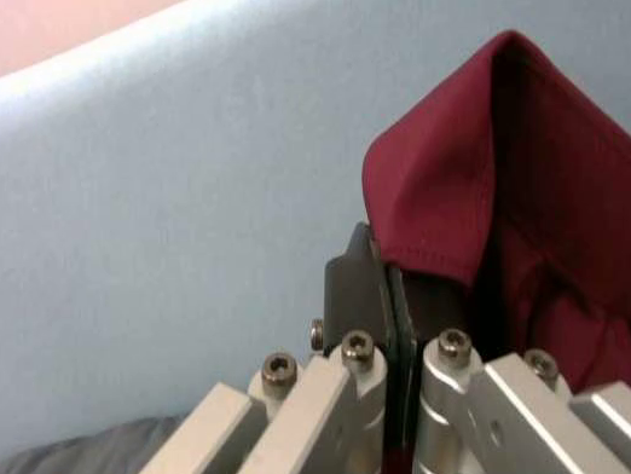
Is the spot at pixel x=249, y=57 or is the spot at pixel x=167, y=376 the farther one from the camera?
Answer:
The spot at pixel x=167, y=376.
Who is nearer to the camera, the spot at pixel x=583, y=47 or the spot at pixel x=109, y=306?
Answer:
The spot at pixel x=583, y=47.
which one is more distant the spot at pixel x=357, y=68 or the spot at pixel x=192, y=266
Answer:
The spot at pixel x=192, y=266.
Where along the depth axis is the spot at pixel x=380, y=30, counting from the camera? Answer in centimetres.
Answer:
~41.8 centimeters.
